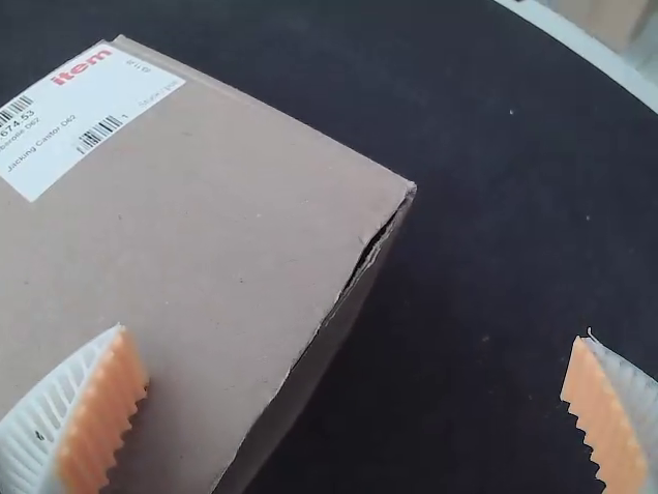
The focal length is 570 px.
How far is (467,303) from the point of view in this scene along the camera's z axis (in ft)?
0.853

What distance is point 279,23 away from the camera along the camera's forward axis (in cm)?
38.8

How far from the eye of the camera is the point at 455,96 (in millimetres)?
376

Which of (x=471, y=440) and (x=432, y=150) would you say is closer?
(x=471, y=440)

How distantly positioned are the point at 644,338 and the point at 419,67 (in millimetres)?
242

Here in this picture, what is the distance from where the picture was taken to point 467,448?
0.212 m

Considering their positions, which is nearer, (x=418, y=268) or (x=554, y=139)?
(x=418, y=268)

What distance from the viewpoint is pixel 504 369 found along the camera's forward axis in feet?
0.791

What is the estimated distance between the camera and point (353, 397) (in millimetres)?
217

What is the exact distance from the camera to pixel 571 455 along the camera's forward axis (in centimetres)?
21.7

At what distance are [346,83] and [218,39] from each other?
0.093 meters

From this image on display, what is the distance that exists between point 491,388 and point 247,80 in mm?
227

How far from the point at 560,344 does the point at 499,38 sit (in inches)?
12.57

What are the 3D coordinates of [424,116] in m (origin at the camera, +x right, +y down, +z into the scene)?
(0.060, -0.083, 0.350)

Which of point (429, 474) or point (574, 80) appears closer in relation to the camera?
point (429, 474)

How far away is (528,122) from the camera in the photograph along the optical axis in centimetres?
38.1

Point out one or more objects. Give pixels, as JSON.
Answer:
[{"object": "lid", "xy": [183, 236]}]

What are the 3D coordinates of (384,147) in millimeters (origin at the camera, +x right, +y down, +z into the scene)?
(31, -56, 319)
